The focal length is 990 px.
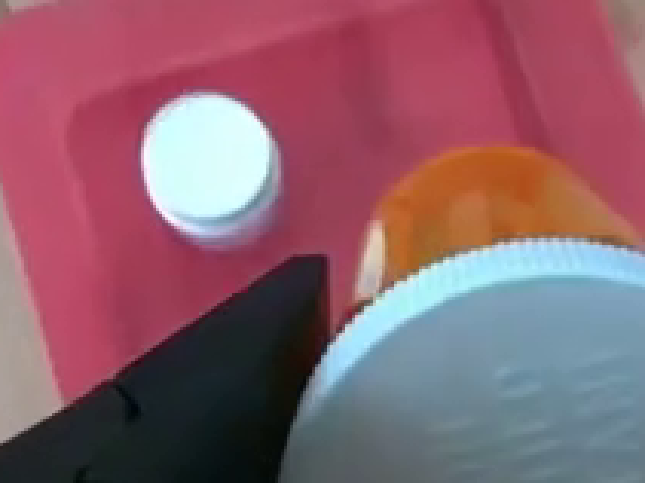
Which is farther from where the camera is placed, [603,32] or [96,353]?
[96,353]

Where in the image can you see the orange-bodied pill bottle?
(490,209)

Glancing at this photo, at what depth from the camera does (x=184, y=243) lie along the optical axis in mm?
354

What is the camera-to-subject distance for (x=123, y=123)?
35.9 centimetres

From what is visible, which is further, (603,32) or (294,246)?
(294,246)

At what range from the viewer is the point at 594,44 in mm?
311

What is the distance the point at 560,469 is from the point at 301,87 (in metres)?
0.29

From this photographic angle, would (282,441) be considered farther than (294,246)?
No

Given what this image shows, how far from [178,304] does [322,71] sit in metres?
0.10

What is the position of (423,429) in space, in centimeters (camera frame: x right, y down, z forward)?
(0.8, 1.4, 7.7)

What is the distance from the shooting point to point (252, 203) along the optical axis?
0.29 metres

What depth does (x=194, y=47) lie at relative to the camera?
1.166 feet

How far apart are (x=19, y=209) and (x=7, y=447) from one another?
254 mm

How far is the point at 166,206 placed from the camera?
0.930 feet

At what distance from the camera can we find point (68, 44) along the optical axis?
0.32 meters

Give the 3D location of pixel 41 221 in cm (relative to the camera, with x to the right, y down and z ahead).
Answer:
(-9.0, -0.7, 33.8)

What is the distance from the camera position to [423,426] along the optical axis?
0.08 metres
